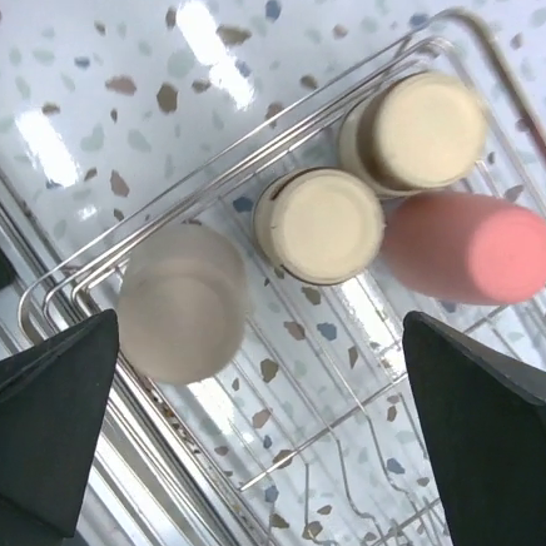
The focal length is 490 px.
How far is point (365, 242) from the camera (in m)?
0.277
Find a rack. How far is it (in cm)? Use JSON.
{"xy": [302, 435], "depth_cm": 40.6}
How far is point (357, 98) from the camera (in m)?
0.376
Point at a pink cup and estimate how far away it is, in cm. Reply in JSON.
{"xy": [458, 247], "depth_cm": 26.9}
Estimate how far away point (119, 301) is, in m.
0.226
